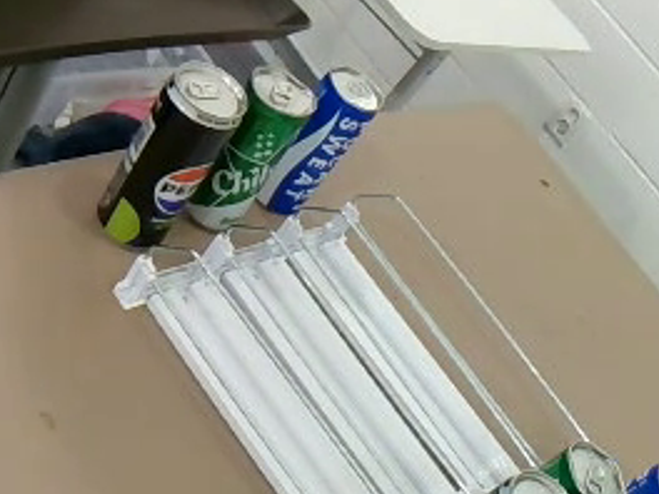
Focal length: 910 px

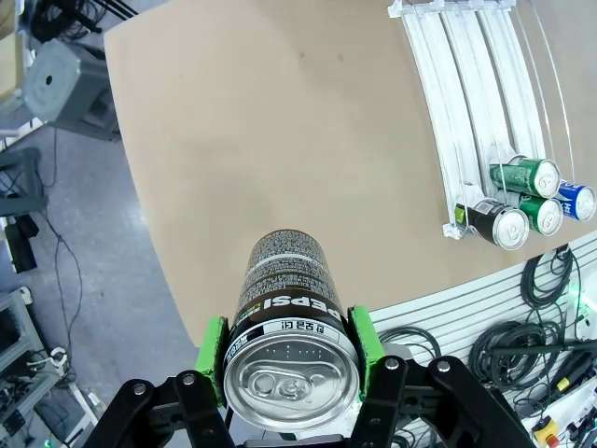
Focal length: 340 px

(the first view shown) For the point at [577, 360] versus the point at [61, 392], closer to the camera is the point at [61, 392].
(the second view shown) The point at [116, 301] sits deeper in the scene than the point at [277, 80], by one hundred seven centimetres.
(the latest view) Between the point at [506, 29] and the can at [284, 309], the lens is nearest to the can at [284, 309].
